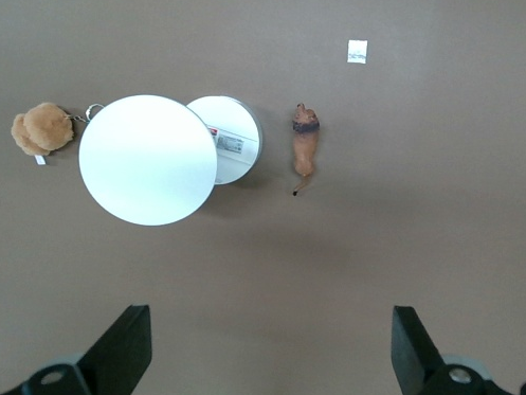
Along the gripper's pointing direction, how far is the fingertip plane from the small orange-brown lion statue at (306, 123), in cm?
About 35.0 centimeters.

How far left or right of the fingertips is the small orange-brown lion statue at (306, 123), in cm?
1.9 centimeters to the right.

How much higher or lower than the tool line is the small orange-brown lion statue at (306, 123), as seen by the wrist camera, in cm?
7.7 centimeters up.

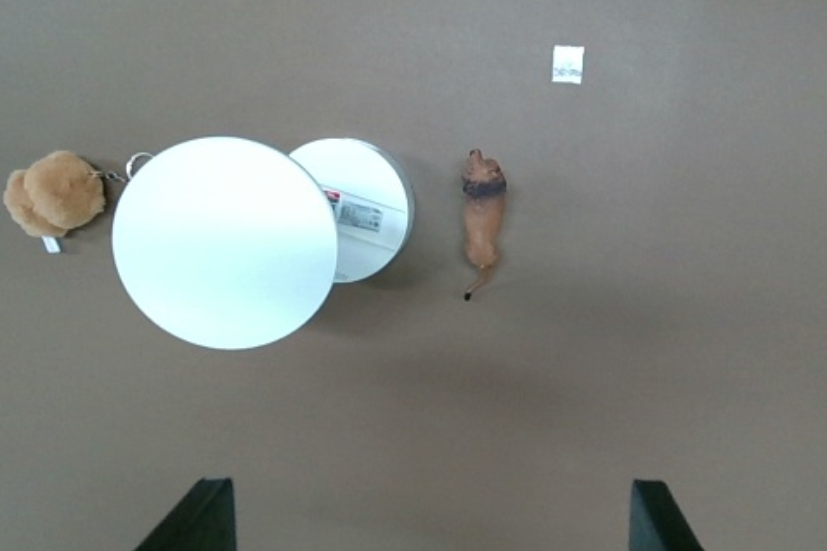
Along the gripper's pointing direction, how far is the fingertip plane from the small orange-brown lion statue at (484, 181), in cm?
About 35.5 centimeters.

How far left or right of the fingertips is the small orange-brown lion statue at (484, 181), in cm?
1.5 centimeters to the right.

How much higher or lower than the tool line is the small orange-brown lion statue at (484, 181), as seen by the wrist camera, in cm?
7.7 centimeters up.

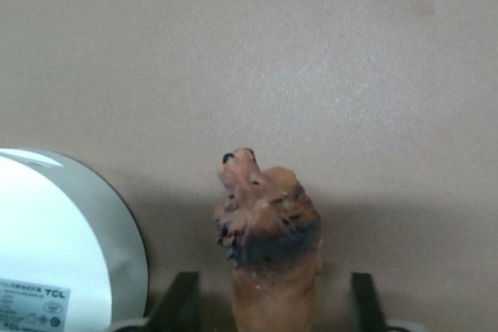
How much higher or lower than the tool line is the small orange-brown lion statue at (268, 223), as seen by the wrist camera, in cm?
3.8 centimeters up.

